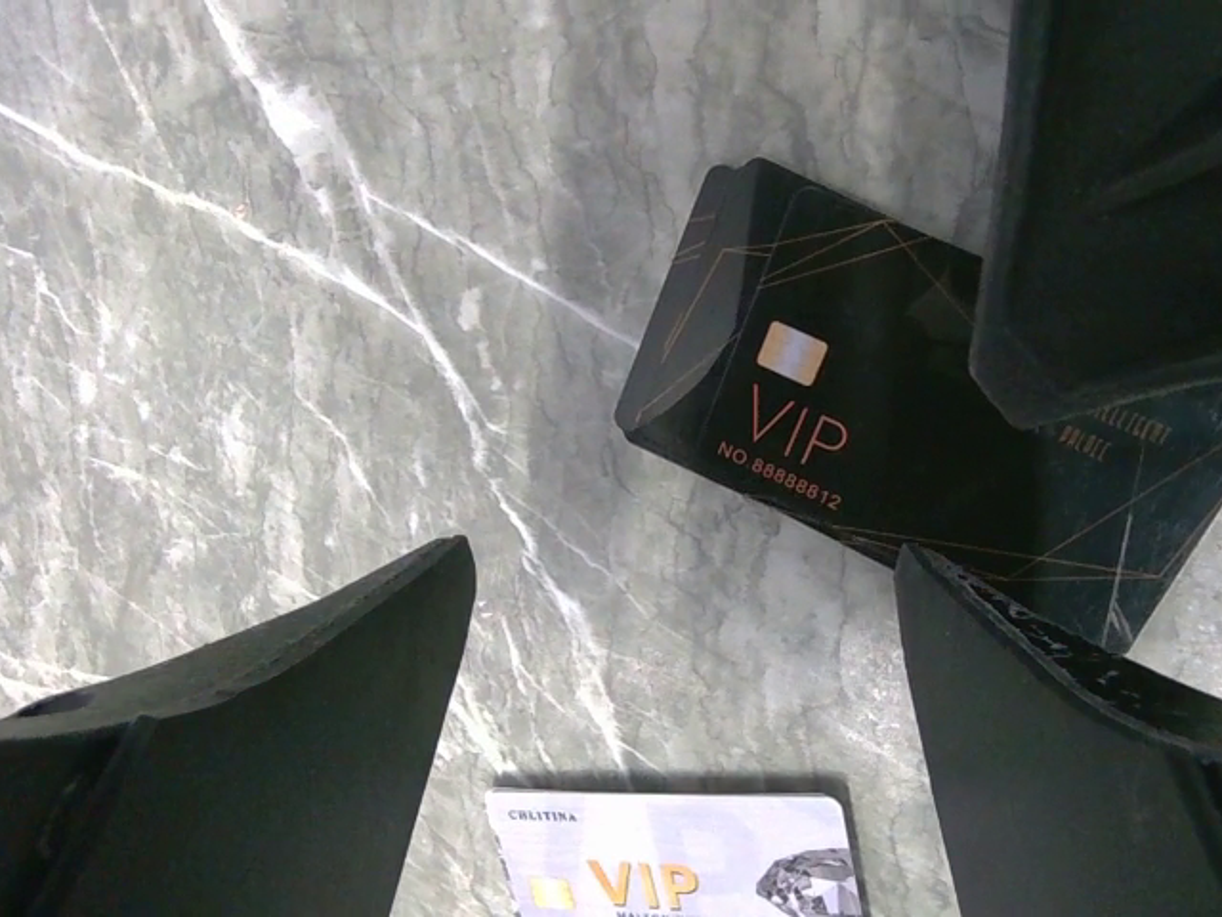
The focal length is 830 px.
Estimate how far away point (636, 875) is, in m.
0.19
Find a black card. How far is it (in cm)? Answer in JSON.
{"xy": [804, 392], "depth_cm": 15.1}
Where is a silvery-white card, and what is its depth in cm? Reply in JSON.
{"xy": [613, 854], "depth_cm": 18.9}
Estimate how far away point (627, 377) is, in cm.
16.3
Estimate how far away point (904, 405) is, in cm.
14.7
